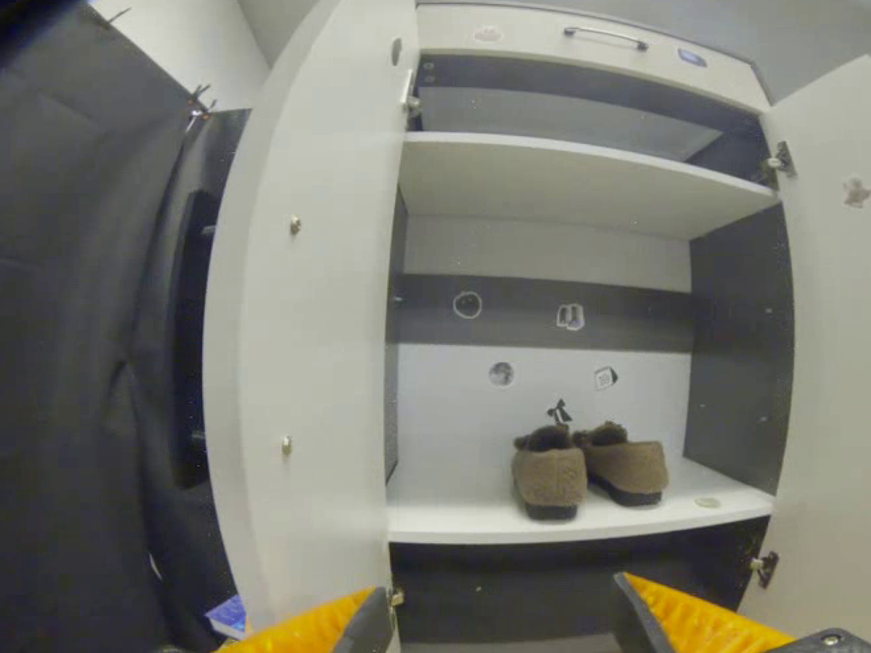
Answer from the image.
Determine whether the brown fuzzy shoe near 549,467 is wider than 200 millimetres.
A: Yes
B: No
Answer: B: No
